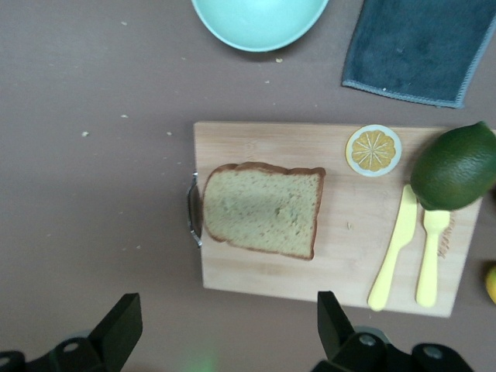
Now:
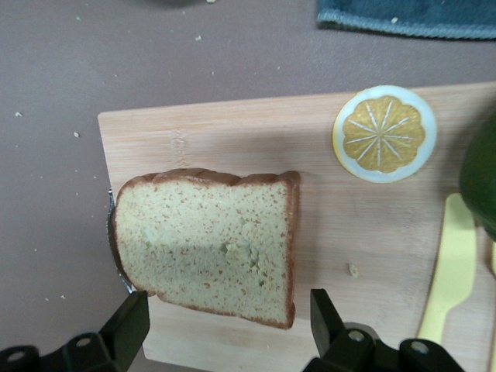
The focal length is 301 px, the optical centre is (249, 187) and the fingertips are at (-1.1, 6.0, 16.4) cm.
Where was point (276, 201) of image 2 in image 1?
[312, 184]
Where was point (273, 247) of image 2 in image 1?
[307, 211]
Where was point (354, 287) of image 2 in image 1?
[349, 236]
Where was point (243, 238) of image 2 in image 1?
[289, 205]
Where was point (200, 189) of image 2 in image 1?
[266, 175]
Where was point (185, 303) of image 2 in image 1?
[245, 246]
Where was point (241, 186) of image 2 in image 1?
[292, 175]
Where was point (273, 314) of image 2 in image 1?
[302, 251]
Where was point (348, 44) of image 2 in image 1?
[357, 97]
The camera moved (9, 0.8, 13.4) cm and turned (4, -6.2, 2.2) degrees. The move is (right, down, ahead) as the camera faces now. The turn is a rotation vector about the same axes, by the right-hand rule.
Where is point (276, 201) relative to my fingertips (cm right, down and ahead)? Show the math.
Match in image 1: (312, 184)
Lens distortion: small
Without the rotation = (312, 184) rotated by (-4, 6.2, -2.2) degrees = (347, 202)
Shift in x = 347 − 276 = 71 px
Pixels from centre = 347 − 249 = 98 px
Depth = (focal length × move right − pixels from centre × move ahead) ÷ shift = (301 × 9 − 98 × 13.4) ÷ 71 = (2709 − 1313.2) ÷ 71 = 1395.8 ÷ 71 = 19.7 cm
Right of the camera = (x − centre x) × depth ÷ focal length = (276 − 249) × 19.7 ÷ 301 = 1.8 cm
Down from the camera = (y − centre y) × depth ÷ focal length = (201 − 187) × 19.7 ÷ 301 = 0.9 cm
Offset = (right, down, depth) − fingertips = (1.8, 0.9, 19.7) − (-1.1, 6.0, 16.4) = (2.9, -5.1, 3.3) cm
Between the fingers? no
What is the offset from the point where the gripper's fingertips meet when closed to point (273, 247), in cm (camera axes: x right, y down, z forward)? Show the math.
Match in image 1: (307, 211)
Lens distortion: small
Without the rotation = (307, 211) rotated by (-4, 6.2, -2.2) degrees = (344, 230)
Shift in x = 344 − 273 = 71 px
Pixels from centre = 344 − 249 = 95 px
Depth = (focal length × move right − pixels from centre × move ahead) ÷ shift = (301 × 9 − 95 × 13.4) ÷ 71 = (2709 − 1273) ÷ 71 = 1436 ÷ 71 = 20.2 cm
Right of the camera = (x − centre x) × depth ÷ focal length = (273 − 249) × 20.2 ÷ 301 = 1.6 cm
Down from the camera = (y − centre y) × depth ÷ focal length = (247 − 187) × 20.2 ÷ 301 = 4.0 cm
Offset = (right, down, depth) − fingertips = (1.6, 4.0, 20.2) − (-1.1, 6.0, 16.4) = (2.7, -2.0, 3.8) cm
Between the fingers? no
